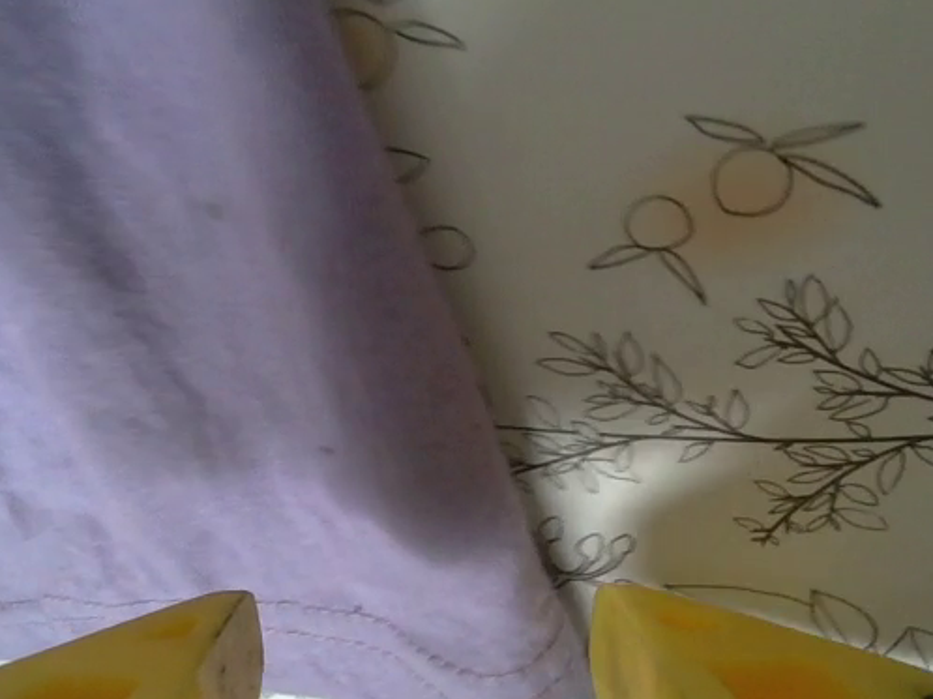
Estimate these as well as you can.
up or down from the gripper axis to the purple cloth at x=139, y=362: up
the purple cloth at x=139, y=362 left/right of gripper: left
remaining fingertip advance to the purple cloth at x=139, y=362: 26 millimeters
